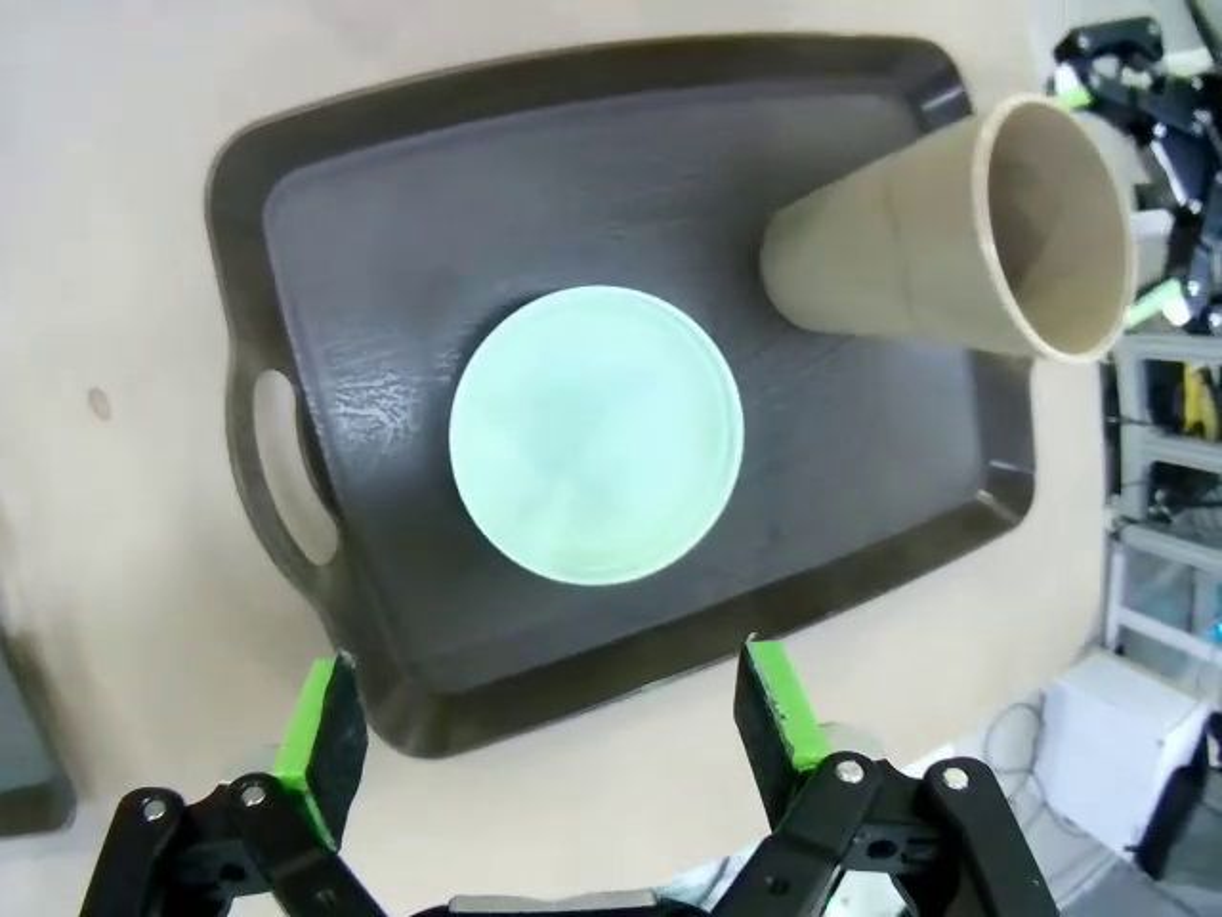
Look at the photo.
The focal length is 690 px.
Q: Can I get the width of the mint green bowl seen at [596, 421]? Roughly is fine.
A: My estimate is 0.11 meters.
